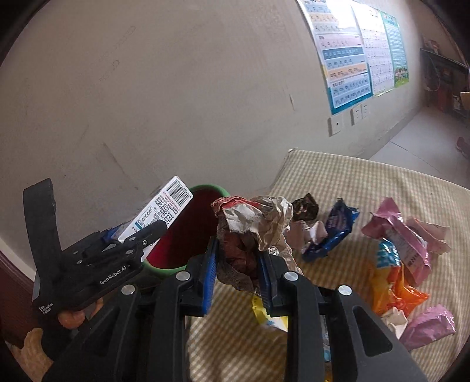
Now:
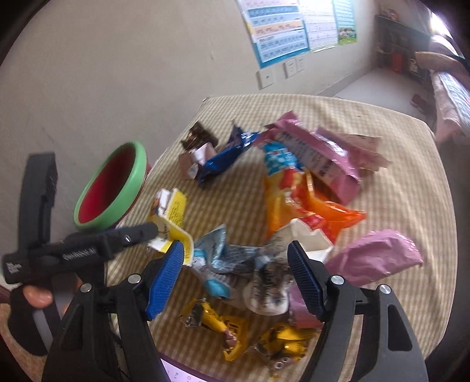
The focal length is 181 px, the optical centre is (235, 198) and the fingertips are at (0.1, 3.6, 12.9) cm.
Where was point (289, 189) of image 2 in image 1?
[392, 282]
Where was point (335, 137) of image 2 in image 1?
[420, 228]
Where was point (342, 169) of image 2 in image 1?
[423, 260]
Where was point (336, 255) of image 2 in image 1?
[409, 329]
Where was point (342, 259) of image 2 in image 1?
[411, 332]
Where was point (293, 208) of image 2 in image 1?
[391, 296]
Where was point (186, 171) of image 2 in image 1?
[298, 246]
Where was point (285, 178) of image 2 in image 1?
[391, 273]
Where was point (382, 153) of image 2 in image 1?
[447, 241]
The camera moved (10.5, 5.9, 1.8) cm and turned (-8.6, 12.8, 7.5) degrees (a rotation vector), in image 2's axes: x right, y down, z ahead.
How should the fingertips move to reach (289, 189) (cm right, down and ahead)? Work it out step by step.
Match in image 1: (392, 282)
Lens distortion: too large to triangulate
Estimated depth: about 15.8 cm
Right of the camera = (x - centre x) * depth / focal length = (289 - 235) * 15.8 / 181 = 4.7 cm
Down from the camera = (y - centre y) * depth / focal length = (189 - 198) * 15.8 / 181 = -0.8 cm
Offset = (right, down, depth) - fingertips = (4.7, -0.8, 15.8) - (0.1, 3.6, 12.9) = (4.6, -4.4, 2.9) cm
If I closed now, would that point be between the fingertips? no
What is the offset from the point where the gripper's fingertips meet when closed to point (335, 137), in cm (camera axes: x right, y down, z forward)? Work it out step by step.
Match in image 1: (420, 228)
Lens distortion: too large to triangulate
Estimated depth: about 19.3 cm
Right of the camera: about 12.6 cm
Down from the camera: about -7.6 cm
Offset = (right, down, depth) - fingertips = (12.6, -7.6, 19.3) - (0.1, 3.6, 12.9) = (12.5, -11.2, 6.4) cm
If I closed now, would that point be between the fingertips? no
